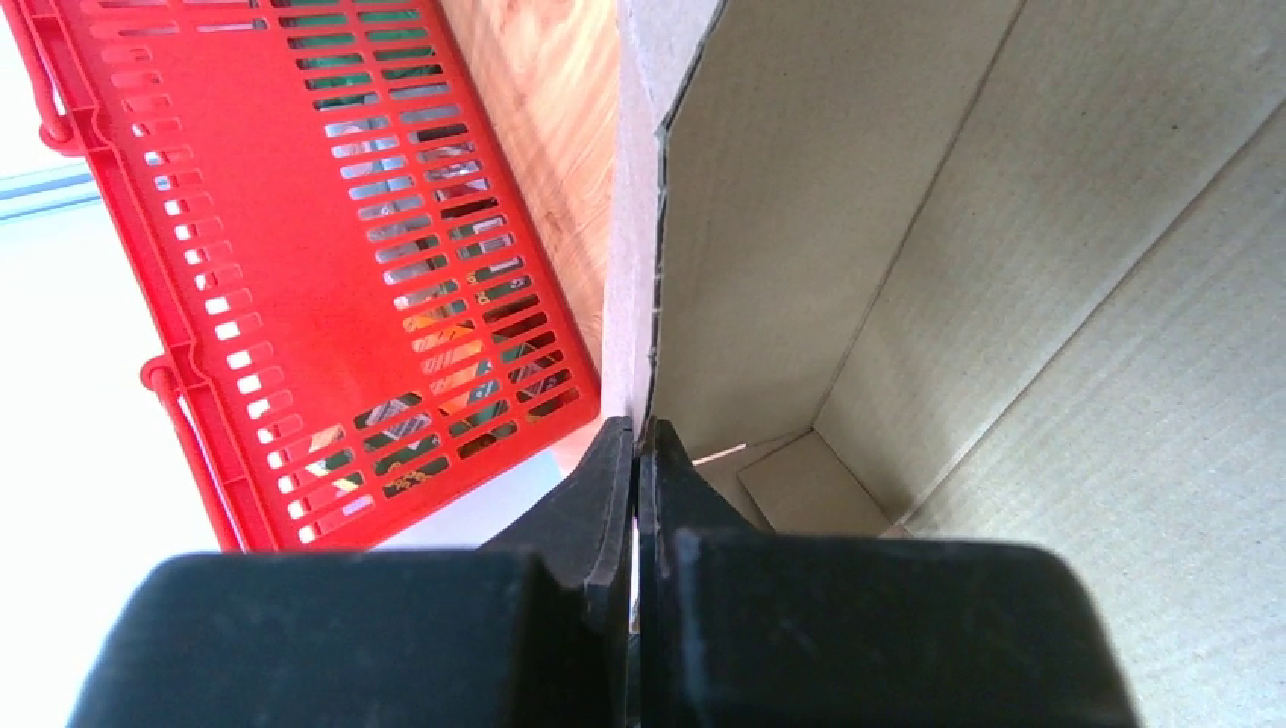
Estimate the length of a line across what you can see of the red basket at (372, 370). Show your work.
Physical size: about 23.6 cm
Edges: (143, 290), (497, 141)
Size in the image = sqrt((497 - 143)^2 + (290 - 141)^2) = 384 px
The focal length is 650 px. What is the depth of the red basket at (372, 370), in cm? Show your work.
Depth = focal length * physical size / size in the image = 650 * 23.6 / 384 = 39.9 cm
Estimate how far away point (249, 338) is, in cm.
37.4
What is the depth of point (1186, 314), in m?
0.158
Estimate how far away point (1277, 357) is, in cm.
14.5
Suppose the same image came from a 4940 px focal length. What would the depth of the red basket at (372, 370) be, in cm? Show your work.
Depth = focal length * physical size / size in the image = 4940 * 23.6 / 384 = 303.6 cm
